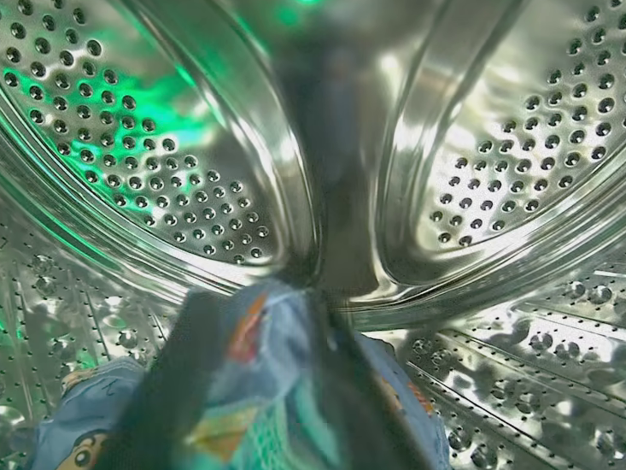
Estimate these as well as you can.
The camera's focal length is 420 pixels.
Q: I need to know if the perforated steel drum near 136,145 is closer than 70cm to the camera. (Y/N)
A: Y
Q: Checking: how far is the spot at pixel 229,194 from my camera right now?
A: 32.1cm
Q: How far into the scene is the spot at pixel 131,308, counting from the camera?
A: 31.5cm
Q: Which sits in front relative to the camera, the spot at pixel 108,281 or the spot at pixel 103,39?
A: the spot at pixel 103,39
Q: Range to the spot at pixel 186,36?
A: 25.4cm
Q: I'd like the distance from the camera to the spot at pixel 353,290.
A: 36.1cm
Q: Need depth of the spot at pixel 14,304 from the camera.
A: 25.5cm
